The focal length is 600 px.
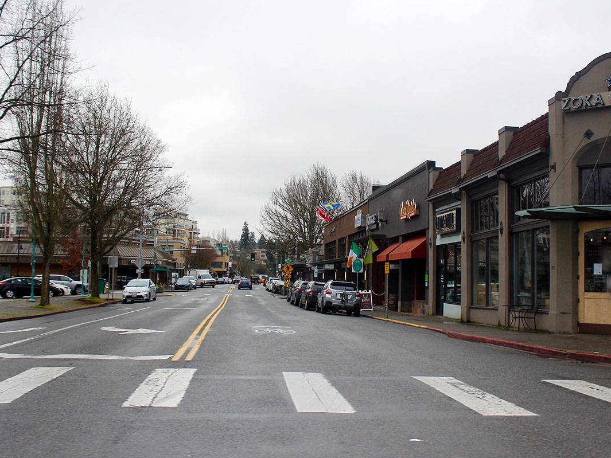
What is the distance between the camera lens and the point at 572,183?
54.7 feet

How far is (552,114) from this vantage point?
17287 millimetres

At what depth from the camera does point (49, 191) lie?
2860 centimetres

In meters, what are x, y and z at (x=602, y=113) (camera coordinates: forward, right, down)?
(16.47, 8.17, -3.19)

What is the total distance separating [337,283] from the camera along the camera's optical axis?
29.3m

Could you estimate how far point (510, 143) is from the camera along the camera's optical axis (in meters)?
20.7

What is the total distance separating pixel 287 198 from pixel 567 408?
185 feet

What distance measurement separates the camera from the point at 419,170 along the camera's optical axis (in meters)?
30.0

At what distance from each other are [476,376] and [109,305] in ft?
99.6

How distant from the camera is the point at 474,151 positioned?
80.7 feet

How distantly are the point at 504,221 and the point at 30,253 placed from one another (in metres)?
60.2

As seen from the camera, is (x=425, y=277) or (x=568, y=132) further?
(x=425, y=277)

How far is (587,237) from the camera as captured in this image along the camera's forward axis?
53.9 feet

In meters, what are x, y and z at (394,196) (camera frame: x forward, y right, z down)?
(34.37, 5.13, -1.84)

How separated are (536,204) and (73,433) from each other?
15.9 meters

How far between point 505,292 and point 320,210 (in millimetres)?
36519

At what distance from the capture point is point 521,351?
45.4 ft

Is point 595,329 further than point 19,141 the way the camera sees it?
No

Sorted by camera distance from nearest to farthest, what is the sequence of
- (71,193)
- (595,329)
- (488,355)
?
(488,355), (595,329), (71,193)

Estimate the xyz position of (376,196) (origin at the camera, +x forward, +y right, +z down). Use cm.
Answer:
(3901, 459, -208)

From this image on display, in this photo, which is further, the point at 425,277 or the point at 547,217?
the point at 425,277

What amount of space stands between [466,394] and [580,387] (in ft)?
6.58

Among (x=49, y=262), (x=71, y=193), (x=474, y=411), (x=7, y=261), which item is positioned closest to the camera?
(x=474, y=411)
